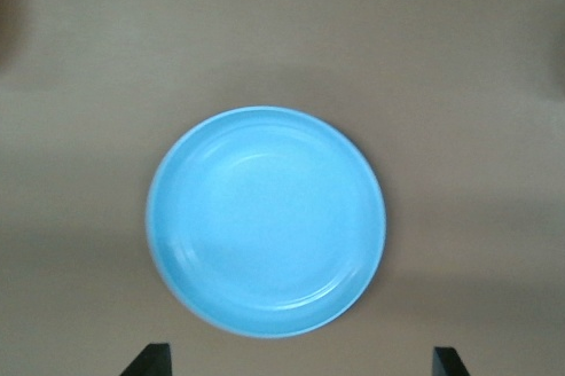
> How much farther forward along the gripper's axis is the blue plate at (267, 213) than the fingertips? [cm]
About 22.6 cm.
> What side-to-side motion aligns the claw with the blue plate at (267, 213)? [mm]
46 mm left.
